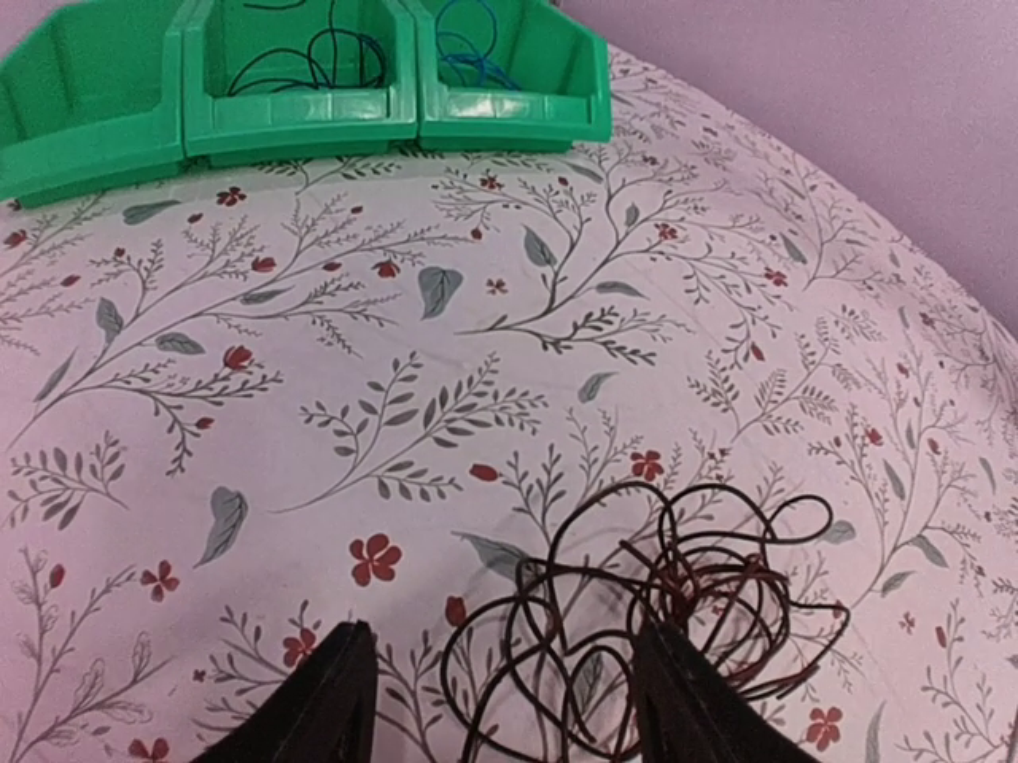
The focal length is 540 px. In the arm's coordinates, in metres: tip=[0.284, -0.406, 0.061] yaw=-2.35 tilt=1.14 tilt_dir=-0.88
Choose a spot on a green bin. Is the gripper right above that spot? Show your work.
Green bin: at (552, 56)
Going straight down, the gripper lands at: (461, 681)
Offset right in the image ≈ 0.035 m
Offset up in the image ≈ 0.360 m
Image right, in the arm's axes = (cos(yaw), sin(yaw)) = (cos(-2.35), sin(-2.35)) = (-0.703, -0.711)
Image up, in the arm's axes = (-sin(yaw), cos(yaw)) = (0.711, -0.703)
Move = offset right × image right + offset up × image up = 0.035 × (-0.703, -0.711) + 0.360 × (0.711, -0.703) = (0.231, -0.278) m
New position = tip + move = (0.284, -0.406) + (0.231, -0.278) = (0.515, -0.684) m
Length of the move = √(0.231² + (-0.278)²) = 0.361 m
Lined up (within 0.02 m)? 0.361 ≥ 0.02, so no
